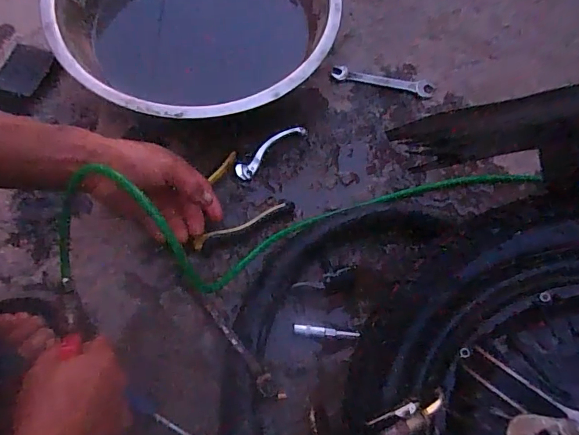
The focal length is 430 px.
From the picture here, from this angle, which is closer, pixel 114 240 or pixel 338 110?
pixel 114 240

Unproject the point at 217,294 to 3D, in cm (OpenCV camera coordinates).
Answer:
(-8.7, 9.2, 51.4)

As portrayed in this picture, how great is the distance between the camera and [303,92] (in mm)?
632

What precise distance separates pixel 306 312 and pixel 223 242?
0.132 metres

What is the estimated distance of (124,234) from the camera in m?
0.537

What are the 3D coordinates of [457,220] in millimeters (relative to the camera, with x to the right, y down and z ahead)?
(206, 3, 526)

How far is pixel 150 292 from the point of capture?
0.516 meters

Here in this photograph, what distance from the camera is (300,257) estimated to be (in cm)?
52.9

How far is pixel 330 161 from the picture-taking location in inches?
23.38

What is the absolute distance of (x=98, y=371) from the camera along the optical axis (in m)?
0.379

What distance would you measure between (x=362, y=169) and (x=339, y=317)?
207 millimetres

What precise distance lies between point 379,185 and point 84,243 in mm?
388

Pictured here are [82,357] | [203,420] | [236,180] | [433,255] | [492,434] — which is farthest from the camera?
[236,180]

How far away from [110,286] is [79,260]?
0.174 ft

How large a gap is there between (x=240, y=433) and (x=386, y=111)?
18.05 inches

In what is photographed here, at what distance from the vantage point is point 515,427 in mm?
235

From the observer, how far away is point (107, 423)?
0.369 metres

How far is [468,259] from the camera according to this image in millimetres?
508

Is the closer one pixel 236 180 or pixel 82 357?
pixel 82 357

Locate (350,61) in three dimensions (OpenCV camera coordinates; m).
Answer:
(0.093, -0.237, 0.652)

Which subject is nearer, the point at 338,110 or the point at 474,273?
the point at 474,273

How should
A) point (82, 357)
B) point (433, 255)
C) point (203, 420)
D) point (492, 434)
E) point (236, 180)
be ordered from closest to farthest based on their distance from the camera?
1. point (492, 434)
2. point (82, 357)
3. point (203, 420)
4. point (433, 255)
5. point (236, 180)

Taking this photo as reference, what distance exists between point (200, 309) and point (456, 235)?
1.044 ft
